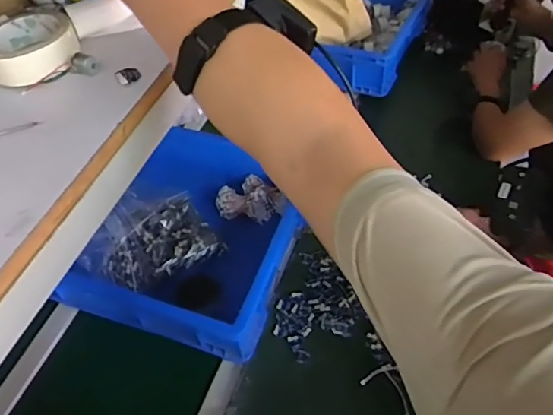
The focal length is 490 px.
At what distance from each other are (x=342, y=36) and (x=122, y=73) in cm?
90.9

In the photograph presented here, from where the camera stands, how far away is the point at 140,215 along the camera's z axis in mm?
966

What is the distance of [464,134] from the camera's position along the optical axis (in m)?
1.177

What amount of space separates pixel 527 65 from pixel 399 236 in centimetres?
132.9

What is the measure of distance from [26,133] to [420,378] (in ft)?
1.243

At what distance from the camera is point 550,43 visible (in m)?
1.290

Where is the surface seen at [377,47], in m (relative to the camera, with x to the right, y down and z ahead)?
(0.260, -0.412, 1.287)

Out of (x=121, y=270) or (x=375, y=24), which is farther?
(x=375, y=24)

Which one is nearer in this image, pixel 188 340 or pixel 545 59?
pixel 188 340

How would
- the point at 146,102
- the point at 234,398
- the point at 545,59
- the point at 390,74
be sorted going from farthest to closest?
the point at 545,59, the point at 390,74, the point at 234,398, the point at 146,102

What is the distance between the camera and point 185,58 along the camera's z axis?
0.371 metres

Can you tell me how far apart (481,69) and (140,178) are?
2.831ft

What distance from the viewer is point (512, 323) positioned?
264mm

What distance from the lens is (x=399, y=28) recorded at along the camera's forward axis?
4.329 ft

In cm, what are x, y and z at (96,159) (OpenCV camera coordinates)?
(-14.9, -4.0, 40.4)

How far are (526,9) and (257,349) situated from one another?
41.63 inches

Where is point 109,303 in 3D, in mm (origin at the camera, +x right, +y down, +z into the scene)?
(-292, 167, 849)

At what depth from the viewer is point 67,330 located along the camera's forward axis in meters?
0.912

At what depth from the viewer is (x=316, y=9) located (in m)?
1.229

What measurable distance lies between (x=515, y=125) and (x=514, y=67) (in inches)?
15.13

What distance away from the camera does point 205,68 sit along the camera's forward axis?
368 mm

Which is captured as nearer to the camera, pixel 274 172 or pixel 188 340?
pixel 274 172

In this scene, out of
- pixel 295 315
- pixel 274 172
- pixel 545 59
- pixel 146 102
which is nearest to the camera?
pixel 274 172
